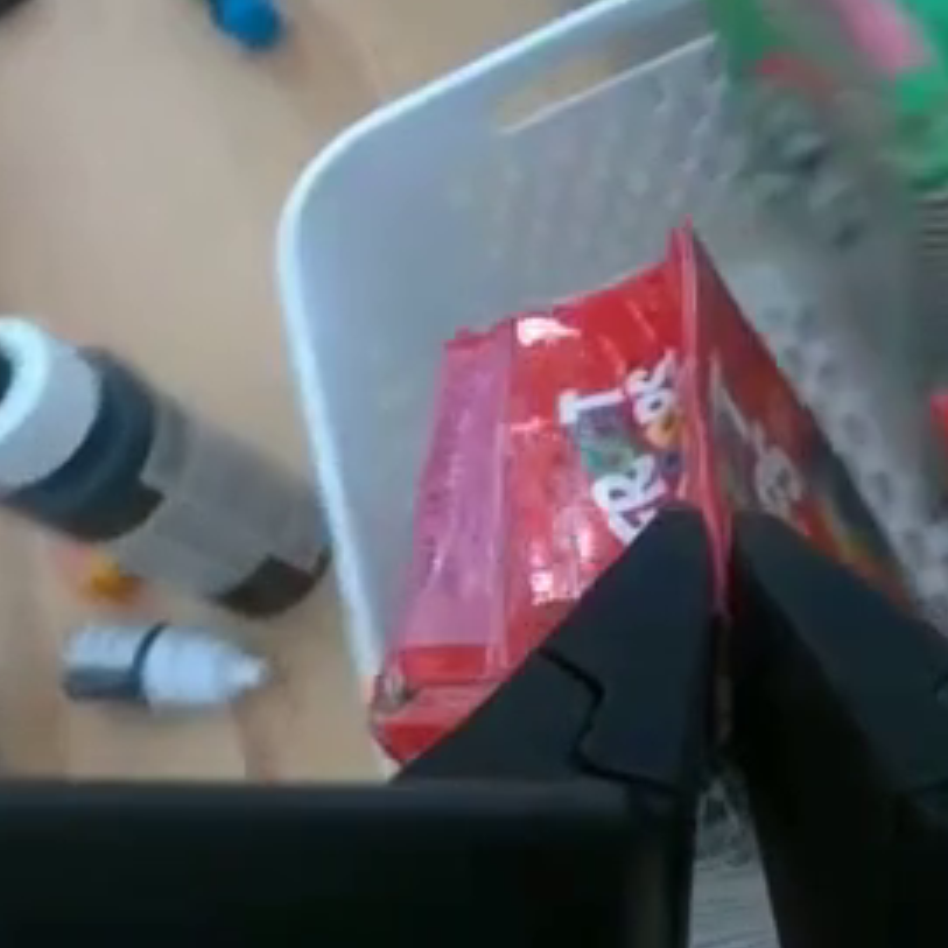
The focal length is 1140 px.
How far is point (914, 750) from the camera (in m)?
0.06
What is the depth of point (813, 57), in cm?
15.1
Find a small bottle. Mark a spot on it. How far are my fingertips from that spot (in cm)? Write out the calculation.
Where the fingertips would meet: at (738, 553), depth ≈ 10.9 cm
Small bottle: at (103, 463), depth ≈ 20.7 cm
Forward = object depth - fingertip depth = 20.7 - 10.9 = 9.8 cm
Right of the fingertips ≈ -10.7 cm
Down from the fingertips ≈ 0.1 cm
Total distance = √(forward² + right² + down²) = √(9.8² + (-10.7)² + 0.1²) = 14.5 cm
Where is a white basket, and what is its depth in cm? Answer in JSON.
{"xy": [463, 218], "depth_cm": 23.2}
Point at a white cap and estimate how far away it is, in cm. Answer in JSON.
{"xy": [19, 442], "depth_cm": 19.4}
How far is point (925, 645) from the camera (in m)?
0.08
